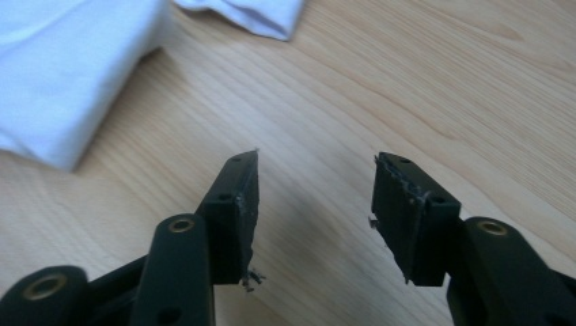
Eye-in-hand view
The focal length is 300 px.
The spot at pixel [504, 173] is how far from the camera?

146 millimeters from the camera.

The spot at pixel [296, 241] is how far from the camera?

124 millimeters from the camera.

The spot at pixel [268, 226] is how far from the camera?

125 millimeters from the camera.

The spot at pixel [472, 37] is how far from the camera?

178 millimeters from the camera.

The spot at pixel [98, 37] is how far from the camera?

142 millimeters from the camera.

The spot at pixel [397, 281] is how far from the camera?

122 millimeters from the camera.

